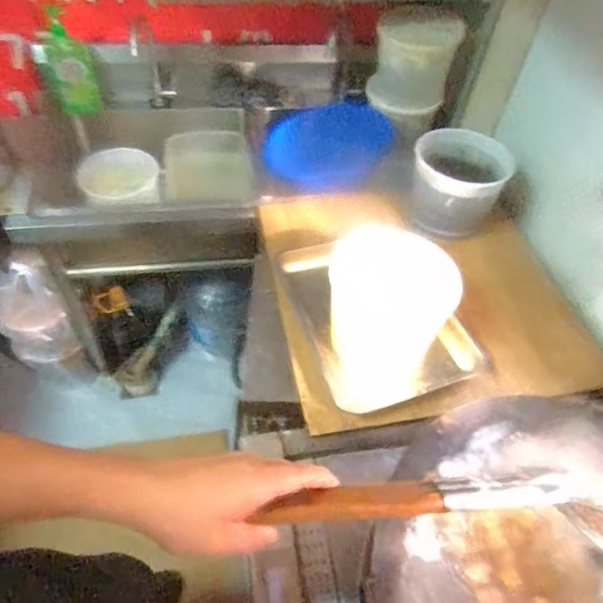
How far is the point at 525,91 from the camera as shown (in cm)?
114.7

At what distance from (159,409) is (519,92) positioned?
1448 mm

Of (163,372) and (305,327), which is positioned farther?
(163,372)

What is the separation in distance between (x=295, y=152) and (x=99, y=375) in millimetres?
991

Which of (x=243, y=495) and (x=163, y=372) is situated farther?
(x=163, y=372)

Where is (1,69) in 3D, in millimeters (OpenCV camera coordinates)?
(-819, -633, 1350)

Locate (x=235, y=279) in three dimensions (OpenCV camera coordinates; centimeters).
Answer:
(-20.9, -7.0, 156.0)

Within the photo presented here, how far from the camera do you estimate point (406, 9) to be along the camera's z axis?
1157mm

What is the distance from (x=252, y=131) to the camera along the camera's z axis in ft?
4.592

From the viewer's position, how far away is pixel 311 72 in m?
1.435

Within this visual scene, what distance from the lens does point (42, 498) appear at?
0.383 metres

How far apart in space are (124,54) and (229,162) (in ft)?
1.278

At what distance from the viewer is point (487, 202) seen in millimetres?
1034

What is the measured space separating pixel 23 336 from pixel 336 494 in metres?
1.318

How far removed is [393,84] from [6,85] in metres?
1.070

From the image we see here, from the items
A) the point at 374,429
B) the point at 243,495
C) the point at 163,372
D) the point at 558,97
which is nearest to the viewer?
the point at 243,495

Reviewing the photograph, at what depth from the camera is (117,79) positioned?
137.2 centimetres

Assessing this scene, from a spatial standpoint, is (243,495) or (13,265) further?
(13,265)

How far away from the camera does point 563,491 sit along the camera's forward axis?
662mm

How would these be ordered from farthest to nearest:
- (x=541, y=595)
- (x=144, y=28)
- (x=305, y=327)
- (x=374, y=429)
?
(x=144, y=28) > (x=305, y=327) > (x=374, y=429) > (x=541, y=595)

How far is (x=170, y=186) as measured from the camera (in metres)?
1.527

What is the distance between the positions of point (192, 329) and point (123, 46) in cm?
84.6

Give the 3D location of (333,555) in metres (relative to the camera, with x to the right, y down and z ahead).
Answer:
(0.050, 0.396, 0.773)
